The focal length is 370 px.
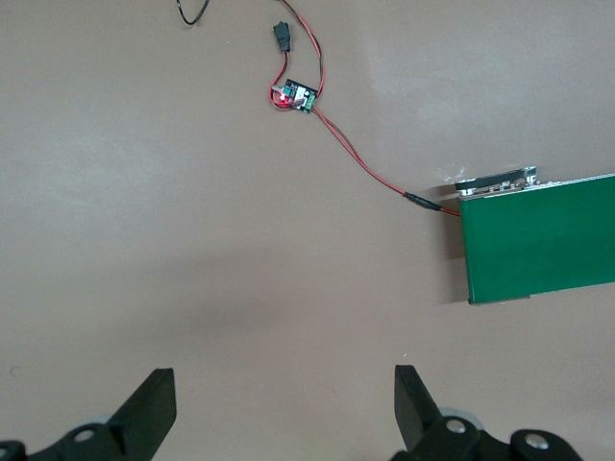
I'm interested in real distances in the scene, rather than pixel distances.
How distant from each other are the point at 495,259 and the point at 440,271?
94mm

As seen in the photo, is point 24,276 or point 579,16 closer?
point 579,16

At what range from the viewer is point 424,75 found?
54.1 centimetres

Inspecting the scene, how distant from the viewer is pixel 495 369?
617 millimetres

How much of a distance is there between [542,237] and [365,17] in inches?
15.60

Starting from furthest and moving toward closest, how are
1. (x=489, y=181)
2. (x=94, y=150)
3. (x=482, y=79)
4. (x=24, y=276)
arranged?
(x=24, y=276) → (x=94, y=150) → (x=482, y=79) → (x=489, y=181)

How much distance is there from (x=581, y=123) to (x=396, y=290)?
14.52 inches

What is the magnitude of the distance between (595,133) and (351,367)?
0.519 metres

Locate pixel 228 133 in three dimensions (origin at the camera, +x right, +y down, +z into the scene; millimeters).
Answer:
(-125, -155, 567)

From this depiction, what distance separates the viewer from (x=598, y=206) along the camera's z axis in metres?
0.494

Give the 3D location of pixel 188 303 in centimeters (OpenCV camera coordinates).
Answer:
(-20.3, 11.6, 61.9)

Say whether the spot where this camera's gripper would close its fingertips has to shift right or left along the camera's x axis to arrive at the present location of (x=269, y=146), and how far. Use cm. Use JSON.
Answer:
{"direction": "left", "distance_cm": 5.2}

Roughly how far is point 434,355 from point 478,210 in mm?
260

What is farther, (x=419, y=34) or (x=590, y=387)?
(x=590, y=387)

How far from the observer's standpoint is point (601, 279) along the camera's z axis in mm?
507

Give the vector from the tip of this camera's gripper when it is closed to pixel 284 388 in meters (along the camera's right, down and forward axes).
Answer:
(-0.034, 0.203, 0.475)

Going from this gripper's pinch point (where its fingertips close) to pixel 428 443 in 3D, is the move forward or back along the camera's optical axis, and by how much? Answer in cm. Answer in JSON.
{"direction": "back", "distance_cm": 6.6}

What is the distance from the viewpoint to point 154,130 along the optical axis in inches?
22.48

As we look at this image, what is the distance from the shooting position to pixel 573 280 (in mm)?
510

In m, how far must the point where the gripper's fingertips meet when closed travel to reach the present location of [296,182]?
0.436

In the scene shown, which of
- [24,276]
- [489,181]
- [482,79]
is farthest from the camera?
[24,276]

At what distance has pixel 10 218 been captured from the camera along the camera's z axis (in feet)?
1.990

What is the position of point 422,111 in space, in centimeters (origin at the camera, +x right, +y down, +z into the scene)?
(16.6, -18.2, 55.0)

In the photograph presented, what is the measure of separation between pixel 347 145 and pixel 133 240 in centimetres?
37.6

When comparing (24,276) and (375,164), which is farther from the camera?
(24,276)

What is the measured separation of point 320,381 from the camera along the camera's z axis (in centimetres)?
63.4

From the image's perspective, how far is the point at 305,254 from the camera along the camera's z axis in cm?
59.6
